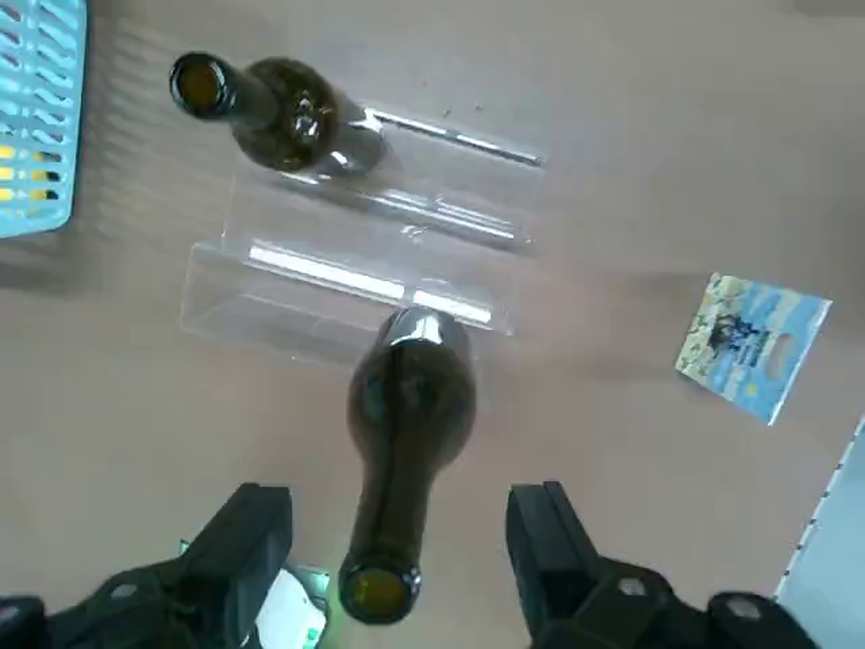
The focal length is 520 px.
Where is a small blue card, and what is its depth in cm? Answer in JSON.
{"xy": [749, 346], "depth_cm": 51.0}
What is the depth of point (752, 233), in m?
0.579
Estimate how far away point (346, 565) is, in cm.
19.1
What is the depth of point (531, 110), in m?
0.554
